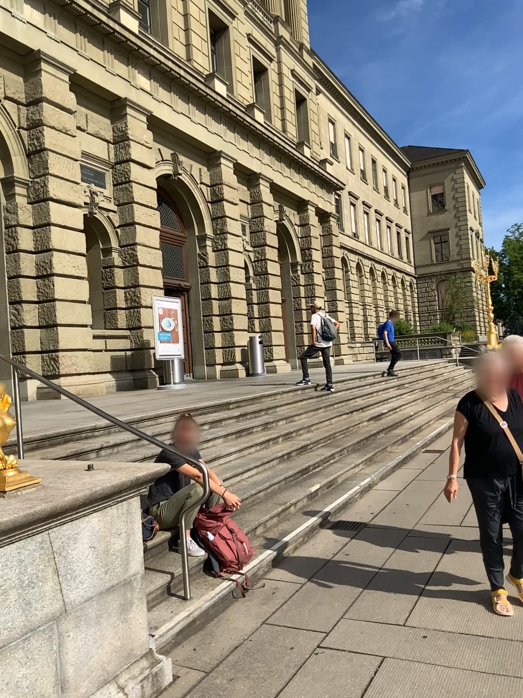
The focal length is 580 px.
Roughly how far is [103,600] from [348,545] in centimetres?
247

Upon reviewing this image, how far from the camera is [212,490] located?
14.5 ft

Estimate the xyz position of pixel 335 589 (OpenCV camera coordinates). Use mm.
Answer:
(520, 1721, 4039)

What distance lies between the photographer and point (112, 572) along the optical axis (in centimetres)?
285

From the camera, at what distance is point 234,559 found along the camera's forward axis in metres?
4.32

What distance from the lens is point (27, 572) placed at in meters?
2.41

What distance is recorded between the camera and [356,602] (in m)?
3.80

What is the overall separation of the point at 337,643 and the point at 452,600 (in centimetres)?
93

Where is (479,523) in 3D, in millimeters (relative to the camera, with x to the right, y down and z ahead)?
(1389, 1154, 3680)

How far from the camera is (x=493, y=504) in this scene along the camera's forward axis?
3.60 m

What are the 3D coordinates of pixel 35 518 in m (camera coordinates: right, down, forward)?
(-0.92, 0.72, 2.37)

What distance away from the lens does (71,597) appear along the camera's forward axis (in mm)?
2611

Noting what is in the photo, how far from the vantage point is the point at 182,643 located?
339 centimetres

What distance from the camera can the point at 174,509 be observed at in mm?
4297
